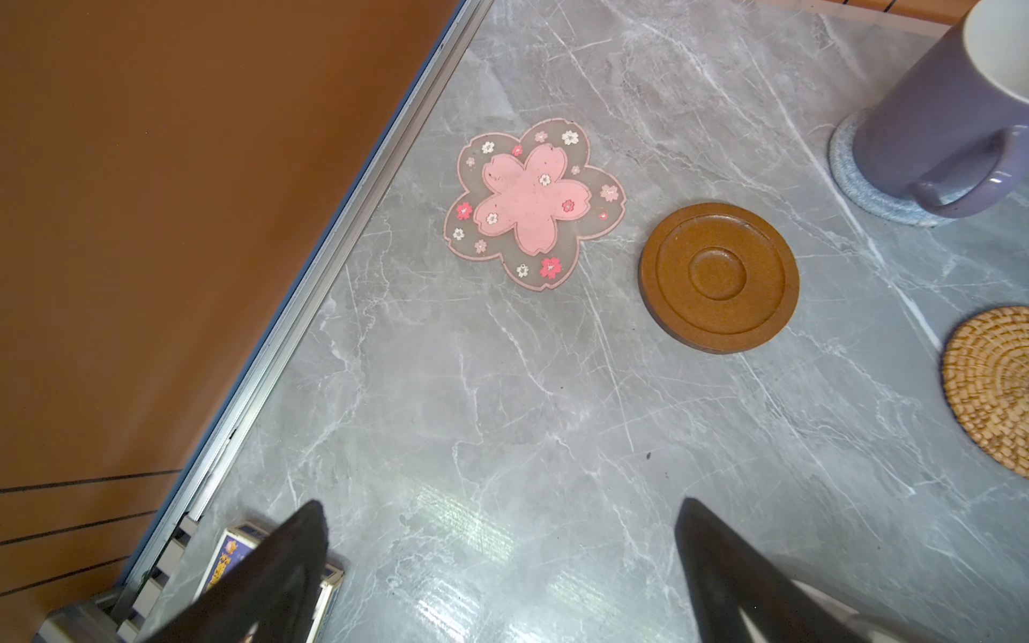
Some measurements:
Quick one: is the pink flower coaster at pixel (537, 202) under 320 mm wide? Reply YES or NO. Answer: YES
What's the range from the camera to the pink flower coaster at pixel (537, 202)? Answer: 311 mm
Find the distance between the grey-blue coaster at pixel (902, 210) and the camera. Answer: 267 mm
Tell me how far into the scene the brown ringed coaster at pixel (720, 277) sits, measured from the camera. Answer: 271 mm
